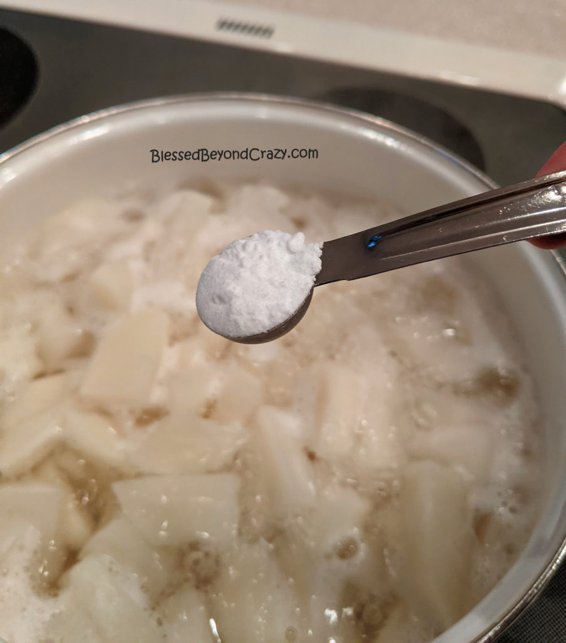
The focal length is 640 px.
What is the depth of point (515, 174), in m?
0.177
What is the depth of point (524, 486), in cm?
15.1
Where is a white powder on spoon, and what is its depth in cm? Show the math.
Pixel: (257, 283)
Edges: (200, 318), (321, 243)
Span in the image = sqrt((321 - 200)**2 + (318 - 243)**2) = 142 px
Actual span ~ 2.9 cm
Distance = focal length * actual span / span in the image = 640 * 2.9 / 142 = 13.1 cm
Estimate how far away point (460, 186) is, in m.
0.169
